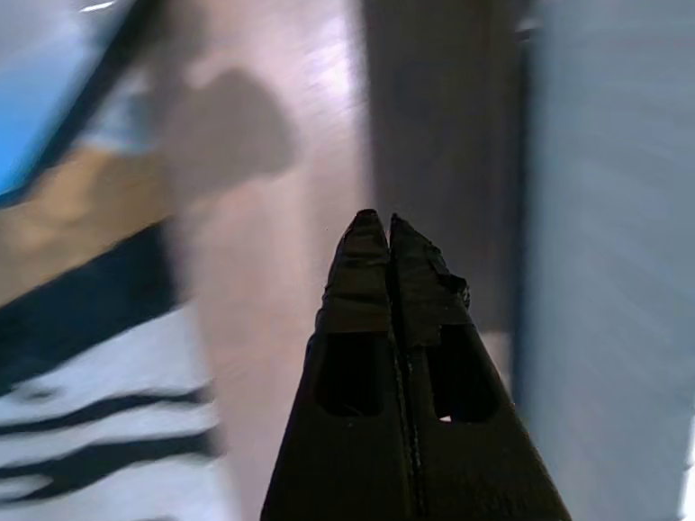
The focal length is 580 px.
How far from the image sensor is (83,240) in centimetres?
55.7

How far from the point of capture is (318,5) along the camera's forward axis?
51.0 cm

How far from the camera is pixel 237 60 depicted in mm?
519

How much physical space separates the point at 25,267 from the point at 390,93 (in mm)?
394

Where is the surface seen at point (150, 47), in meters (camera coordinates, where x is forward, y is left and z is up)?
(0.510, 0.176, 0.190)

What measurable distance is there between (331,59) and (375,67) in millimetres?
41

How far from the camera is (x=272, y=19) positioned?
1.672 feet

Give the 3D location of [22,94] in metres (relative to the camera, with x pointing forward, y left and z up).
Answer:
(0.292, 0.168, 0.085)

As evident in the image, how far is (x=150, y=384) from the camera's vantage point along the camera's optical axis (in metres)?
0.614

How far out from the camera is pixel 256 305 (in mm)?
599

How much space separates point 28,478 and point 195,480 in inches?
7.38

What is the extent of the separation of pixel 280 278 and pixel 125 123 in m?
0.209

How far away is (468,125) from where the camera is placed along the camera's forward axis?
21.97 inches

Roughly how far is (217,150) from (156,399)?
27.9cm

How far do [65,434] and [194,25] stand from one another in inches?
17.77

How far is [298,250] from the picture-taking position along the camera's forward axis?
58.5cm

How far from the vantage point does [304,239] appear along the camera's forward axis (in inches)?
22.90

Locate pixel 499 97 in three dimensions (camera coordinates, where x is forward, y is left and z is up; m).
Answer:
(0.551, -0.143, 0.154)
